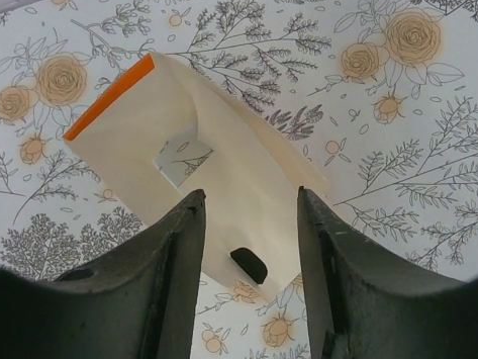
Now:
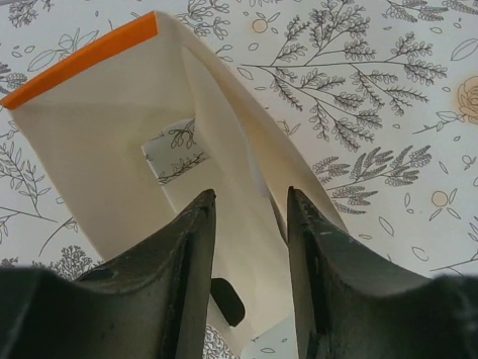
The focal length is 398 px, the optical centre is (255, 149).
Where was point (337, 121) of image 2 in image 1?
[243, 92]
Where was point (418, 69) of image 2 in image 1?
[308, 42]
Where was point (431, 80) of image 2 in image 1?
[318, 50]
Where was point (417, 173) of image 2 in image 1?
[312, 128]
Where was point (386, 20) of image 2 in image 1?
[278, 5]
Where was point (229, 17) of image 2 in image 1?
[150, 16]
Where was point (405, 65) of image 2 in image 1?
[296, 40]
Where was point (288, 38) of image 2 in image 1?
[199, 28]
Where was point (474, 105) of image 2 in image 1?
[356, 68]
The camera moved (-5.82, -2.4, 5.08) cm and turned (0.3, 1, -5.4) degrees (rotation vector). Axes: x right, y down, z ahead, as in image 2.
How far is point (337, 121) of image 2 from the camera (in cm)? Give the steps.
In image 1: (243, 92)
Lens distortion: small
With the camera's turn undone = (243, 92) rotated by (-0.3, -1, 5.4) degrees = (241, 93)
Parallax in x = 241 - 337 = -96 px
Pixels from centre = 241 - 255 = -14 px
Depth = (focal length * move right - pixels from centre * move ahead) / parallax = (398 * (-5.82) - (-14) * 5.08) / (-96) = (-2316.36 - (-71.12)) / (-96) = -2245.24 / (-96) = 23.4 cm
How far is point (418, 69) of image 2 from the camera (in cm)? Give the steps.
In image 1: (308, 42)
Lens distortion: small
With the camera's turn undone = (308, 42) rotated by (-0.3, -1, 5.4) degrees = (311, 50)
Parallax in x = 311 - 418 = -107 px
Pixels from centre = 311 - 255 = 56 px
Depth = (focal length * move right - pixels from centre * move ahead) / parallax = (398 * (-5.82) - 56 * 5.08) / (-107) = (-2316.36 - 284.48) / (-107) = -2600.84 / (-107) = 24.3 cm
